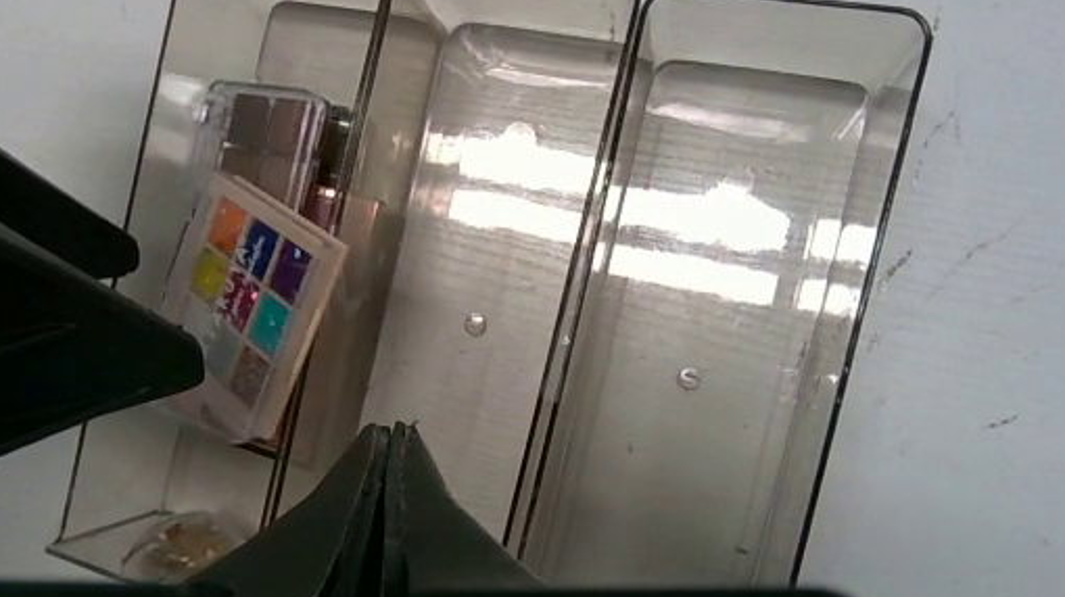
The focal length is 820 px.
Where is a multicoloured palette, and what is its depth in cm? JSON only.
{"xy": [255, 268], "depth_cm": 27.8}
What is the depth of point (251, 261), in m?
0.280
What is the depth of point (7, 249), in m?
0.172
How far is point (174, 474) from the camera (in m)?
0.348
